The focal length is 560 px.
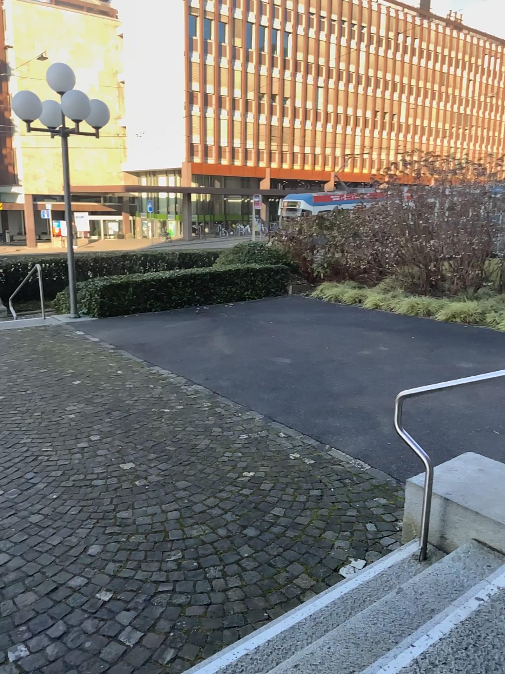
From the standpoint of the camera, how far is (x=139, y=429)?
4930mm

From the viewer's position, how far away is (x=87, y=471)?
164 inches

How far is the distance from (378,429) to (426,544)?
6.28 ft

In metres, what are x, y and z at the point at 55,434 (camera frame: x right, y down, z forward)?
(-1.66, 0.89, 4.75)

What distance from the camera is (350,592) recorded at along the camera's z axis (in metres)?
2.73

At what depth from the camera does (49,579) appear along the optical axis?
9.80 feet

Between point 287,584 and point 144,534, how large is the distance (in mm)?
950

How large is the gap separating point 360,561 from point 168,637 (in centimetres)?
112

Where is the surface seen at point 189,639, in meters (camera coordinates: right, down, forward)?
(-0.29, 1.43, 2.58)

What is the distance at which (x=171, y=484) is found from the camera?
13.2ft

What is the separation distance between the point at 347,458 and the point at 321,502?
753 millimetres

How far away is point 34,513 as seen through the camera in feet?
11.8

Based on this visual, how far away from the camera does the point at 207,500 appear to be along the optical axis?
12.5 feet

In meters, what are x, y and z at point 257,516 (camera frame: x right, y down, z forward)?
(0.04, 1.21, 3.63)

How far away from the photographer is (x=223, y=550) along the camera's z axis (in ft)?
10.7

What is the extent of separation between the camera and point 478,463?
11.0ft
